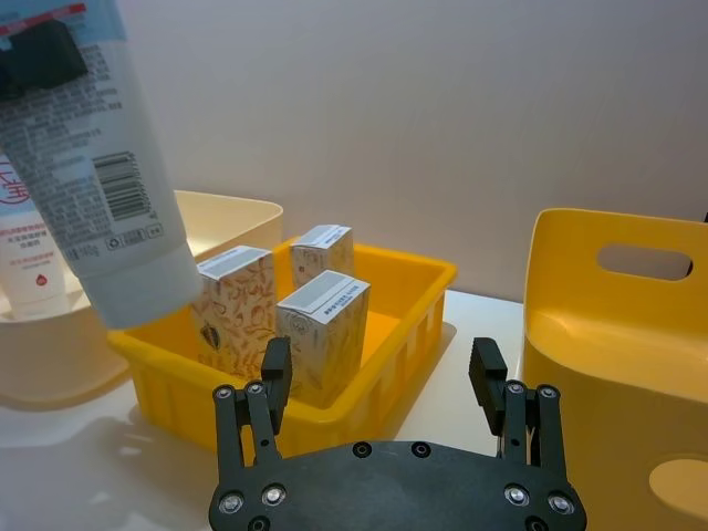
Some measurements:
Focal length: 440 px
<question>Please compute the straight-line distance between the surface at x=23, y=92 and the surface at x=601, y=412. A rough figure will do. Tell me briefly.</question>
<answer>About 27 cm apart.</answer>
<question>Which is nearest the camera out of the surface at x=475, y=252 and the surface at x=601, y=412? Tell me briefly.</question>
<answer>I'd say the surface at x=601, y=412.</answer>
<question>Taking depth into account, what's the distance between the surface at x=475, y=252 and the surface at x=527, y=212? A rough figure will do. Tell me briefly.</question>
<answer>It comes to 7 cm.</answer>
<question>Of the two, the surface at x=239, y=298 and the surface at x=492, y=310, which is closest to the camera? Tell me briefly.</question>
<answer>The surface at x=239, y=298.</answer>
<question>whether the surface at x=23, y=92 is farther from the viewer than the surface at x=527, y=212
(Y/N)</question>
<answer>N</answer>
<question>Checking: how far is the surface at x=620, y=312 from my camera right now? A rough figure will do. Tell me briefly.</question>
<answer>44 cm, roughly.</answer>
